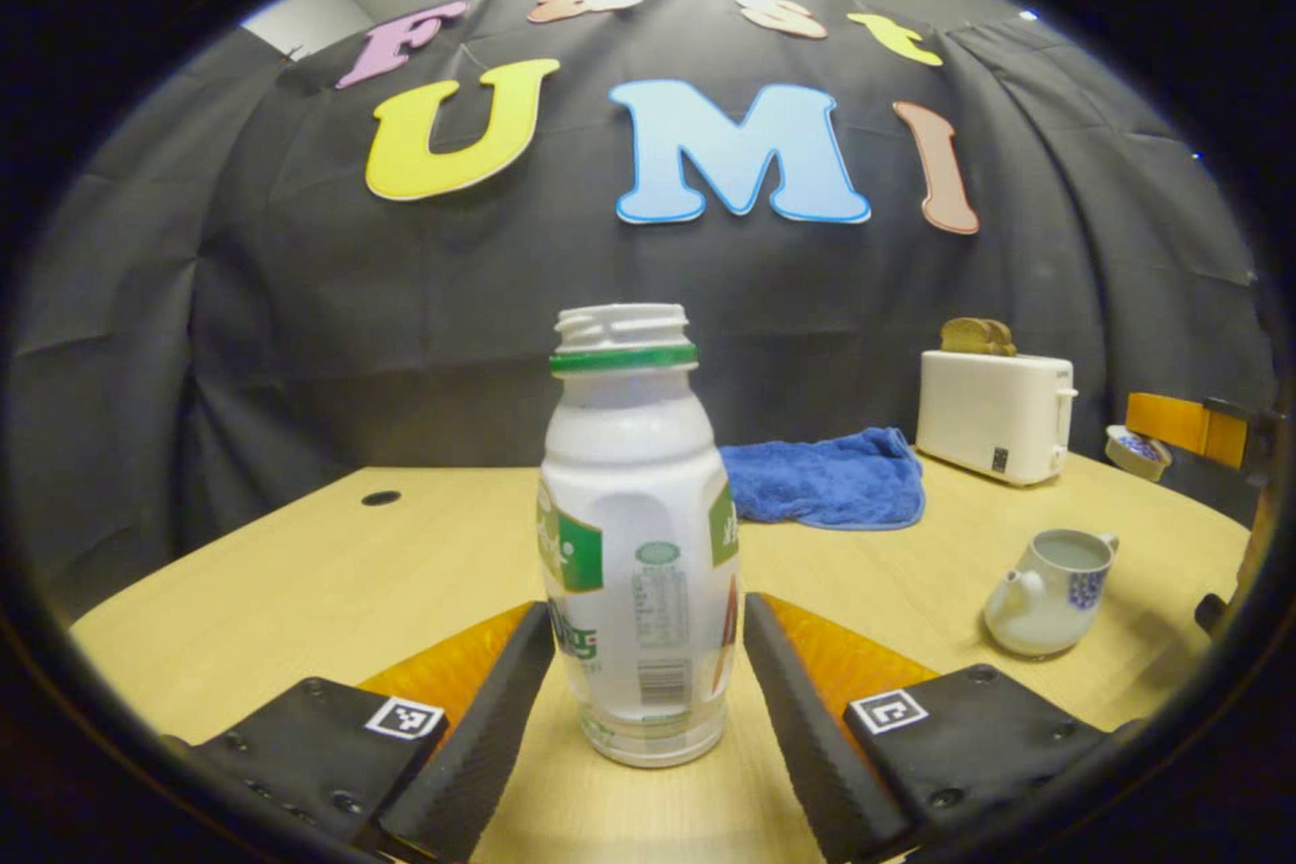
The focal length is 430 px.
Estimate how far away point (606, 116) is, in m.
0.51
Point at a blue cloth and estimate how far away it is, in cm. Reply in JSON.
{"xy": [841, 482], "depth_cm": 41.3}
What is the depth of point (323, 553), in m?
0.33
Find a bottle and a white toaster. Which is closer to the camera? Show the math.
Bottle: at (638, 516), depth ≈ 10.0 cm
White toaster: at (996, 399), depth ≈ 39.7 cm
Depths: 10.0 < 39.7
Answer: bottle
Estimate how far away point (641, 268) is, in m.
0.55
